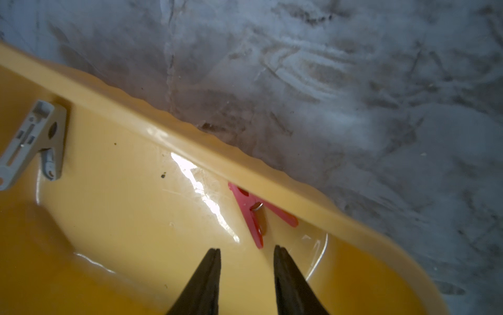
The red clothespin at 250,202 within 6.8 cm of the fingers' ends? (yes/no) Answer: Yes.
